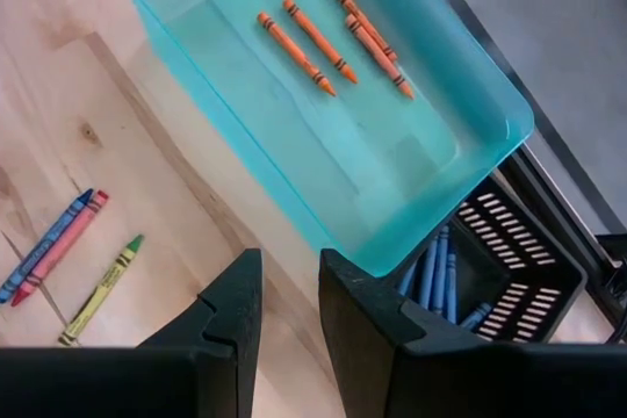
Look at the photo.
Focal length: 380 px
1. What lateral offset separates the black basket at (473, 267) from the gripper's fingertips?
Roughly 16.6 cm right for the black basket at (473, 267).
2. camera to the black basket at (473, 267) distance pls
It's roughly 31.4 cm from the lens.
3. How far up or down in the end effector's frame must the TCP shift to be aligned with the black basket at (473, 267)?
In the gripper frame, the vertical correction needed to align with the black basket at (473, 267) is 10.3 cm down.
